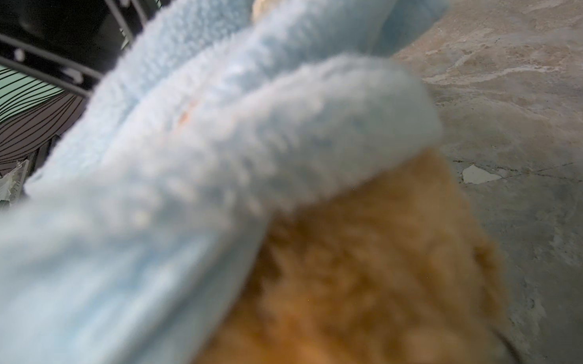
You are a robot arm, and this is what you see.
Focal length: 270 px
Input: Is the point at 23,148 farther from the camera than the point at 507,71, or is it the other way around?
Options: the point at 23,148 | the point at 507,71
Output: the point at 23,148
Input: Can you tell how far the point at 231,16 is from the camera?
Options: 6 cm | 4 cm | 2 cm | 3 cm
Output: 6 cm
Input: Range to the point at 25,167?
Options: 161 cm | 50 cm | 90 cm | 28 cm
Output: 50 cm
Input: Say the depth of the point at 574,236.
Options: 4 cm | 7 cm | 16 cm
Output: 16 cm
